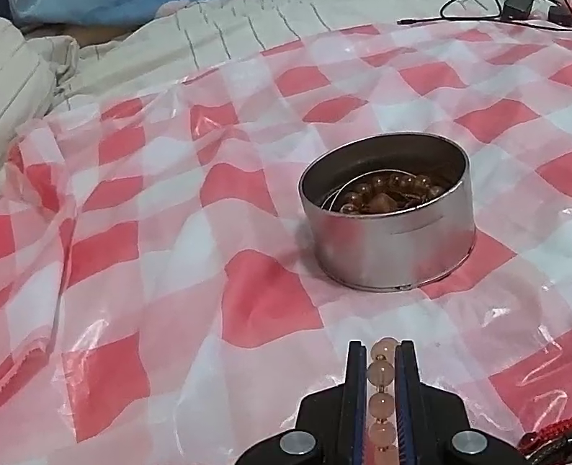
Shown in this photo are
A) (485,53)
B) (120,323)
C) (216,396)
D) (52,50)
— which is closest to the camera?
(216,396)

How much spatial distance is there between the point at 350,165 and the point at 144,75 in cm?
54.5

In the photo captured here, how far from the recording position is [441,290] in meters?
0.214

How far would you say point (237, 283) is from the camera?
215 mm

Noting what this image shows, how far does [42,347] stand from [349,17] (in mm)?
647

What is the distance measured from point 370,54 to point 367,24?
0.171 m

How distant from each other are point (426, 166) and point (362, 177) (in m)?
0.043

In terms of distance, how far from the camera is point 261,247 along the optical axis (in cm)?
23.5

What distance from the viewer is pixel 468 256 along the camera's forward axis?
0.229 metres

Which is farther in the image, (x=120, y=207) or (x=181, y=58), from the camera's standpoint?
(x=181, y=58)

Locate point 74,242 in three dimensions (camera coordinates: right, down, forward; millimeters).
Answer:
(-161, 6, 308)

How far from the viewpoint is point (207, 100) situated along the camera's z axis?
0.504 metres

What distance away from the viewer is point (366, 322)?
0.202 meters

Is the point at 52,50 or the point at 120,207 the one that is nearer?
the point at 120,207

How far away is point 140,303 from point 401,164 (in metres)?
0.182

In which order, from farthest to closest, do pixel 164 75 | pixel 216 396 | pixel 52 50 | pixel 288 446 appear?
pixel 52 50 > pixel 164 75 > pixel 216 396 > pixel 288 446

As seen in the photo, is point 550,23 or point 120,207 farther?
point 550,23

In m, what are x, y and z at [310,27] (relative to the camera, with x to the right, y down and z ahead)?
(0.028, -0.329, 0.662)

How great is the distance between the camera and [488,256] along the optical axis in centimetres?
22.3

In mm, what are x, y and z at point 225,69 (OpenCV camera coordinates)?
(-82, -203, 530)

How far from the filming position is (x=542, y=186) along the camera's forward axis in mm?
242

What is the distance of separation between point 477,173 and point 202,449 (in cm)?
24.2

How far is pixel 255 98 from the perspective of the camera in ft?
1.604
